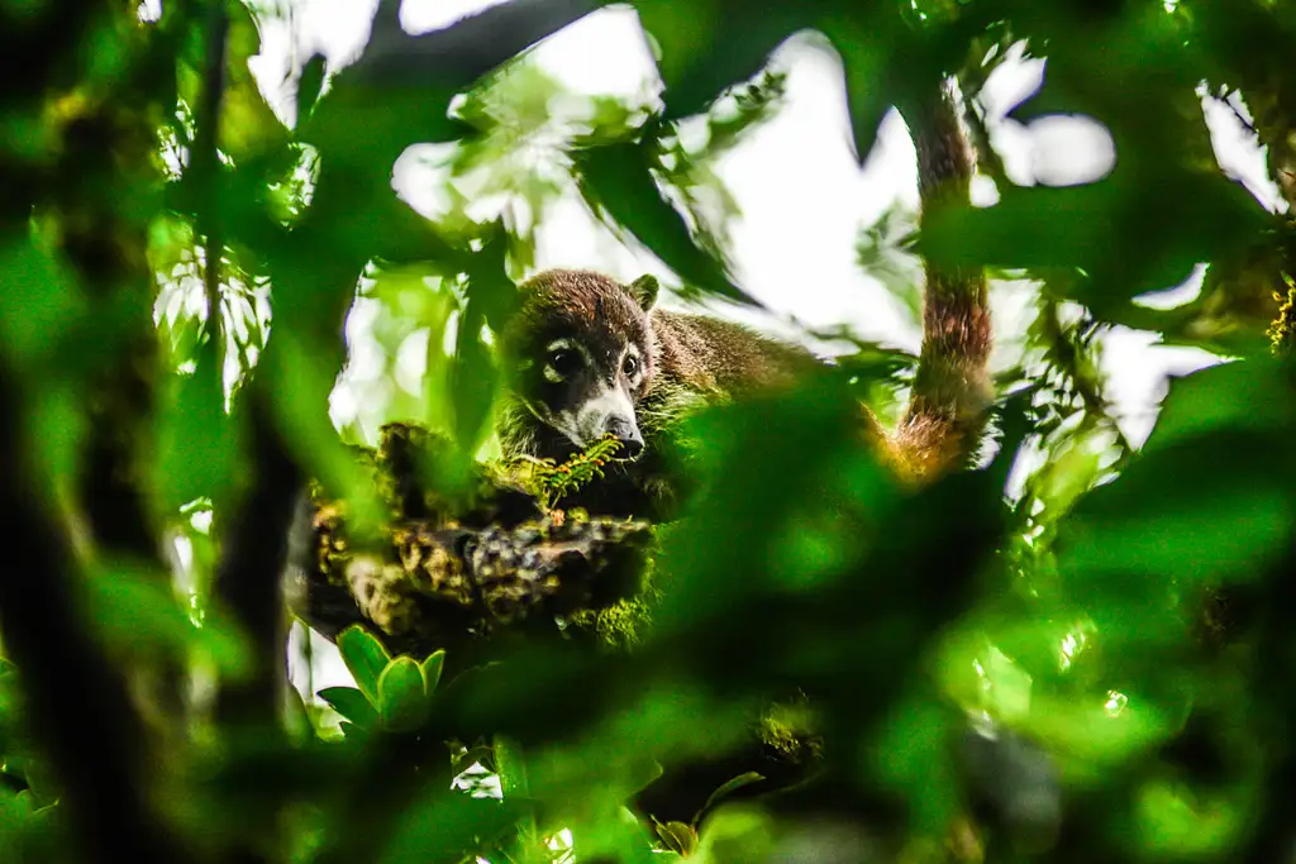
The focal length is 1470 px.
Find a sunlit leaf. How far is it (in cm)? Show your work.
Location: (363, 660)
Edge pixels: (352, 628), (380, 705)
Apparent size = sqrt((380 - 352)**2 + (705 - 628)**2) = 82 px
Real size ~ 5.8 cm
Distance from the camera = focal length * real size / apparent size = 1470 * 5.8 / 82 = 104.0 cm
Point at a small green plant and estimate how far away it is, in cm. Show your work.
Location: (381, 687)
Edge pixels: (320, 691), (436, 691)
Apparent size = 436 - 320 = 116 px
Real size ~ 7.6 cm
Distance from the camera = focal length * real size / apparent size = 1470 * 7.6 / 116 = 96.3 cm
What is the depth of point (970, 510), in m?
0.55
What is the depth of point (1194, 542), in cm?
53.7
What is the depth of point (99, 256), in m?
0.97
